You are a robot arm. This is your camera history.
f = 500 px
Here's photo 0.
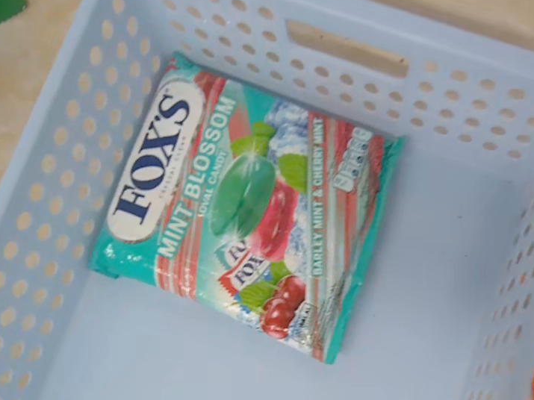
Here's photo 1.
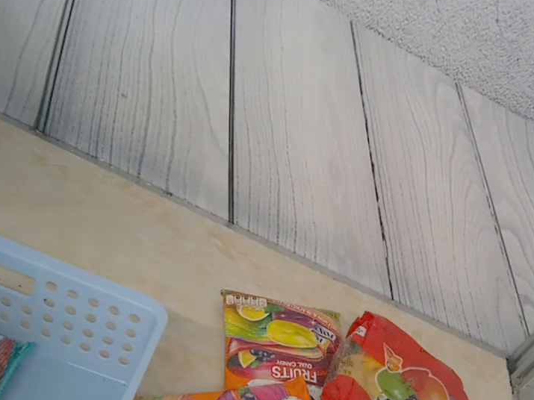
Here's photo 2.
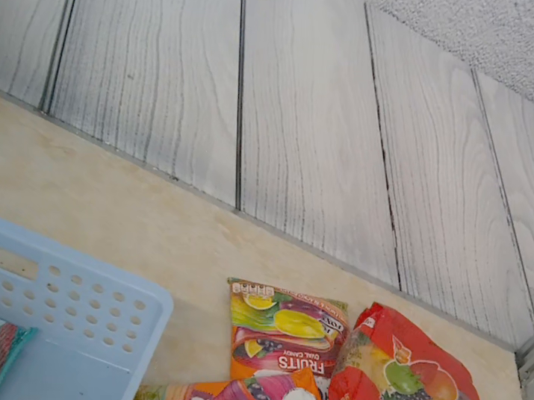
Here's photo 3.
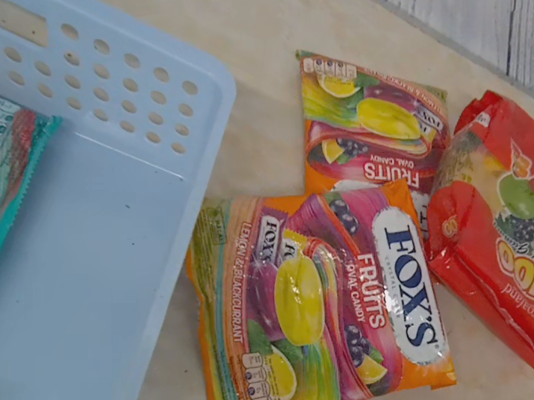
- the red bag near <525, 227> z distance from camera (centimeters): 32
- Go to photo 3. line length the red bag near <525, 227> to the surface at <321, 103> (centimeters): 16
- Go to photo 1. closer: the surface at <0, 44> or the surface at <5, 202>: surface at <5, 202>
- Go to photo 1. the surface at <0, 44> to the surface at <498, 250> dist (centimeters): 58
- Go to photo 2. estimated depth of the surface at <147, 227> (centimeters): 52
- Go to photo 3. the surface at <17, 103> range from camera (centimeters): 32
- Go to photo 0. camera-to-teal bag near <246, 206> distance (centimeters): 30
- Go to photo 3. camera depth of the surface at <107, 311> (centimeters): 28
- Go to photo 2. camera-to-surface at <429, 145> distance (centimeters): 54
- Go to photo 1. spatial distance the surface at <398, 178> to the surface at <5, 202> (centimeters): 39
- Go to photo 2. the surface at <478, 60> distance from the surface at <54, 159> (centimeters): 43
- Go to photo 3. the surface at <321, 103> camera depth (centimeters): 38
